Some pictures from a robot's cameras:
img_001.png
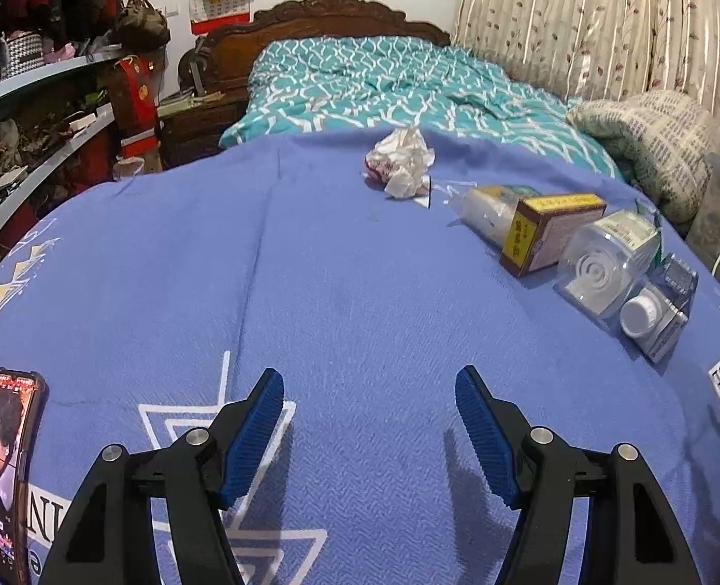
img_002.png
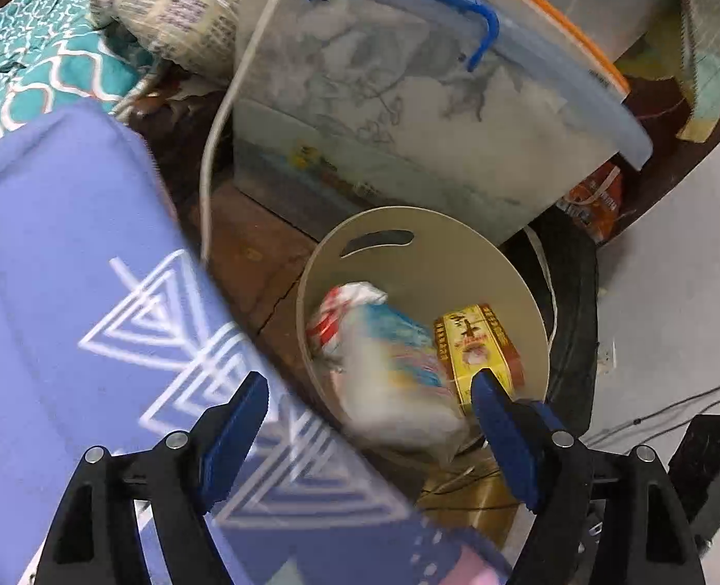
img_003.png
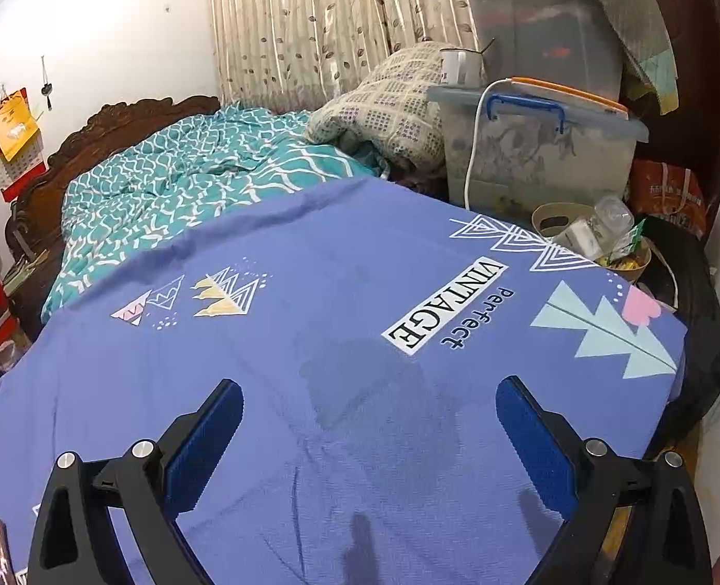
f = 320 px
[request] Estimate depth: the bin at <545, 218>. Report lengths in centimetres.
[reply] 48.2
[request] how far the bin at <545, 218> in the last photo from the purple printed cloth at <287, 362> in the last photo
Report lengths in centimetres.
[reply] 48.3
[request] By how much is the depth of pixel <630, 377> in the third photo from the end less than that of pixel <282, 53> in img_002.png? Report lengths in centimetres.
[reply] 10.1
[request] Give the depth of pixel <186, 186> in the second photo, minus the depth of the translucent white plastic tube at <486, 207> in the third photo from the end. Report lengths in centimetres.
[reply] 15.7
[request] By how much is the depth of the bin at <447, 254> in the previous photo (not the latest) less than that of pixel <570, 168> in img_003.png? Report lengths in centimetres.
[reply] 17.0
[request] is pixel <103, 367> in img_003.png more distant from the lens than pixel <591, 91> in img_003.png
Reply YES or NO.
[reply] NO
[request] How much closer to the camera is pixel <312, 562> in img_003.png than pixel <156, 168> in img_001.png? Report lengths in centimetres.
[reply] 127.9
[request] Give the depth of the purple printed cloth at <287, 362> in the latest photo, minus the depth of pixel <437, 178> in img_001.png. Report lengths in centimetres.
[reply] -9.7
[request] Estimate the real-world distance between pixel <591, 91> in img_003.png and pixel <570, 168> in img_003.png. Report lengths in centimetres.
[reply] 18.1
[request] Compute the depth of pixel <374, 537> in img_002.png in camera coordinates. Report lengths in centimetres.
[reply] 11.9
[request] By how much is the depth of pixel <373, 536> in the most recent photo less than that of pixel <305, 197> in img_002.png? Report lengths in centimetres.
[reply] 25.6
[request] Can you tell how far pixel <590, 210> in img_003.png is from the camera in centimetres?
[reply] 45.7
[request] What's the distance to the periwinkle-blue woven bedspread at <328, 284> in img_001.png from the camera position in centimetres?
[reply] 21.0
